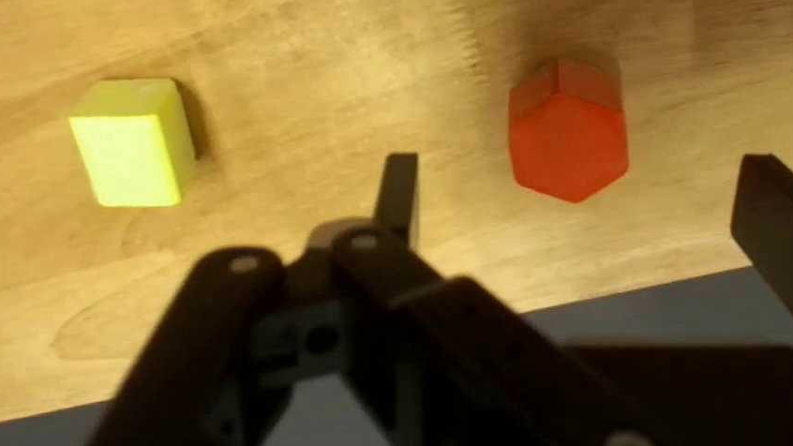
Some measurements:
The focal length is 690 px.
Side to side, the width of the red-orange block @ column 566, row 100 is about three centimetres.
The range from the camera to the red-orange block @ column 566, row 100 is twenty centimetres.
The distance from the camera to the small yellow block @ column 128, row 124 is twenty-one centimetres.
